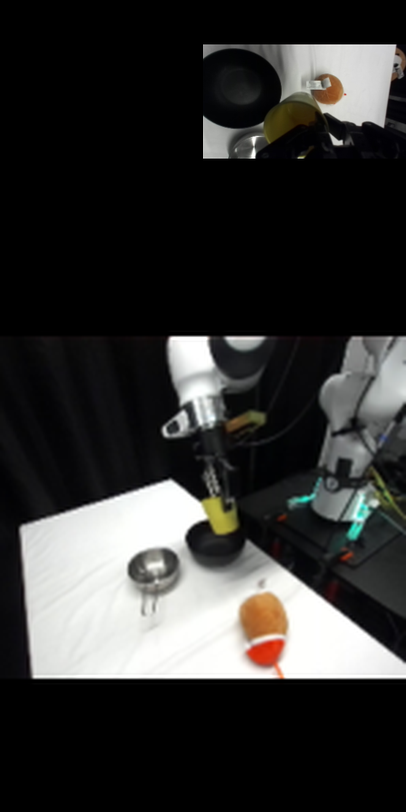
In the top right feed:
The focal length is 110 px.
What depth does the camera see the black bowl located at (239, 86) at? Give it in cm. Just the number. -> 28.8
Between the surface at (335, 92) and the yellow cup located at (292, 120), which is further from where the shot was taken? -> surface at (335, 92)
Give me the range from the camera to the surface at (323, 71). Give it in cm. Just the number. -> 39.7
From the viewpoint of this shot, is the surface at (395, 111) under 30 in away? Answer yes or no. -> No
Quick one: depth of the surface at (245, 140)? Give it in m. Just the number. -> 0.285
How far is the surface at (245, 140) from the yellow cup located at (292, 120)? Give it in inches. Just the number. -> 6.5
